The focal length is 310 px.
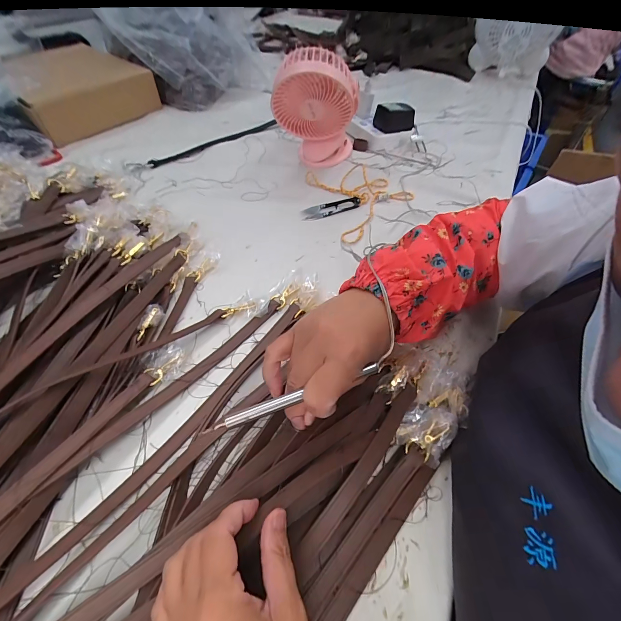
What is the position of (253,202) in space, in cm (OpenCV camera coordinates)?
(-9.9, -18.6, 53.8)

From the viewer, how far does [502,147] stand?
668mm

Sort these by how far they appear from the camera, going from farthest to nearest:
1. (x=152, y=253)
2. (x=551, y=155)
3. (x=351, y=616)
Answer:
1. (x=551, y=155)
2. (x=152, y=253)
3. (x=351, y=616)

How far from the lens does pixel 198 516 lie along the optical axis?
250 millimetres

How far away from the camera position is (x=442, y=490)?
0.28 m

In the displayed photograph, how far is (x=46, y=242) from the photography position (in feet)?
1.38

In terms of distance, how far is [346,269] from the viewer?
46.4 centimetres

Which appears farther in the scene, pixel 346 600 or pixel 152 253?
pixel 152 253

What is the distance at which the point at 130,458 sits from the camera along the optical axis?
0.972ft

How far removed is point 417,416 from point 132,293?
1.176 feet

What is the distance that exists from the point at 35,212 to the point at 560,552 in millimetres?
647

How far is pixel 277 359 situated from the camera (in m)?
0.26

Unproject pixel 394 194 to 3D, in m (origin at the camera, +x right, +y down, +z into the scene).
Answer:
(0.152, -0.209, 0.559)

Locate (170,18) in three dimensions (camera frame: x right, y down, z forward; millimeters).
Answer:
(-273, -570, 607)

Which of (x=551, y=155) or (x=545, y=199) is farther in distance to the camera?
(x=551, y=155)

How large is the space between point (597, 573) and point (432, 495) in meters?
0.14

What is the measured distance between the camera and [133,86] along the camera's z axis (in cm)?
68.9

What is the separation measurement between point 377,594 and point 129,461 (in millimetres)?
241

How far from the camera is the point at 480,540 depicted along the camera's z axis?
20.8 cm

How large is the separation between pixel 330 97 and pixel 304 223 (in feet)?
0.67

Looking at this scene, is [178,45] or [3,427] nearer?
[3,427]

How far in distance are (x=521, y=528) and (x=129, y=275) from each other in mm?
440

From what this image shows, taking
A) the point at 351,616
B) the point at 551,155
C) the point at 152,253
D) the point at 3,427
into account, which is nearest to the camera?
the point at 351,616
